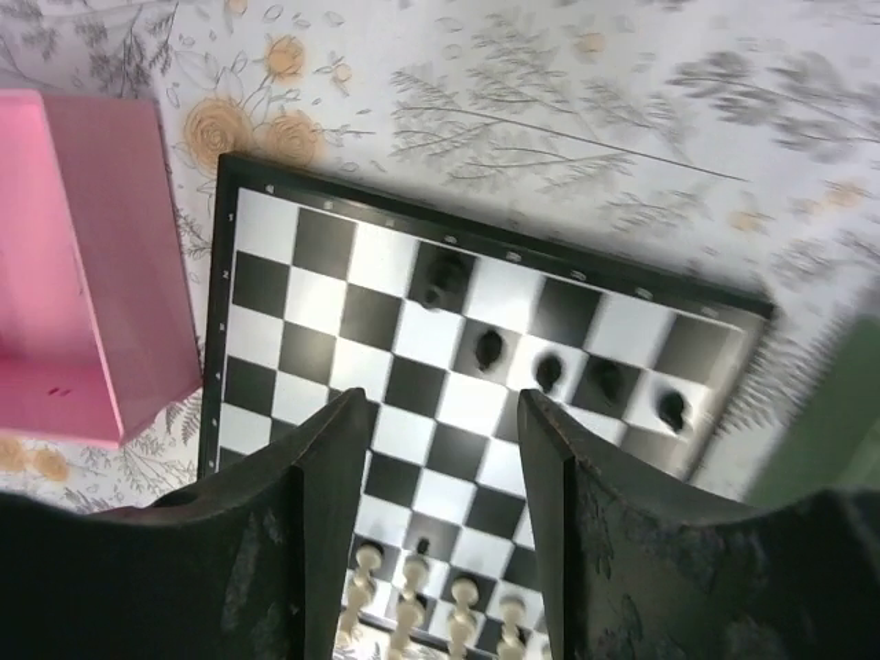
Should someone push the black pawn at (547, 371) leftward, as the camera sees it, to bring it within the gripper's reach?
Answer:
yes
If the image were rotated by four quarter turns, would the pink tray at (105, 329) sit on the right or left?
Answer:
left
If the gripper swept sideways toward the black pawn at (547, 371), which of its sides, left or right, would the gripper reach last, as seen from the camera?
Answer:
right
